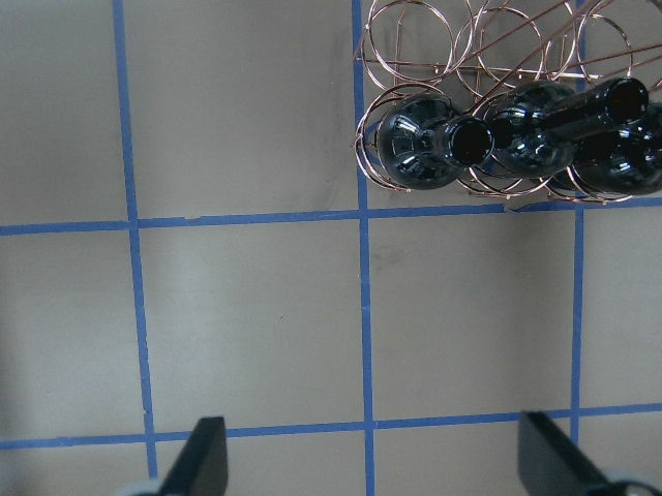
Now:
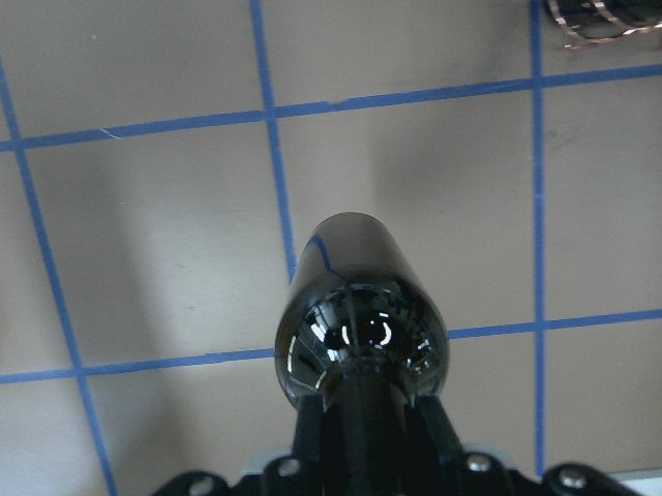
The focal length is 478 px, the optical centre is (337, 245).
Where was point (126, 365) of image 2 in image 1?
out of view
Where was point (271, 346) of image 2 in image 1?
[121, 433]
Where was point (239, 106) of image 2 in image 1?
[105, 216]
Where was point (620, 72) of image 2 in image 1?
[432, 210]
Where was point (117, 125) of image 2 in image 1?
out of view
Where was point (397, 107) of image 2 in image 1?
[244, 226]
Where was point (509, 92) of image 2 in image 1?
[340, 220]
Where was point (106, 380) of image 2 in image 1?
out of view
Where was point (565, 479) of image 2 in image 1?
on the gripper
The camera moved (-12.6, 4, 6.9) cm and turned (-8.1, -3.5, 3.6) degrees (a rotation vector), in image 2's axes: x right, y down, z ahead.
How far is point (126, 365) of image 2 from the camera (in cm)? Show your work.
In image 1: out of view, so can't triangulate
Depth by eye ~ 50.5 cm
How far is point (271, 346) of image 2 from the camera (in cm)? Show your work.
In image 1: (121, 433)
Lens distortion: small
With the camera's turn undone = (121, 433) rotated by (8.1, 3.5, -3.6) degrees = (173, 366)
Disparity in x = 173 - 271 = -98 px
Pixels from centre = 173 - 337 = -164 px
Depth = (focal length * move right - pixels from centre * move ahead) / disparity = (478 * (-12.6) - (-164) * 6.9) / (-98) = (-6022.8 - (-1131.6)) / (-98) = -4891.2 / (-98) = 49.9 cm
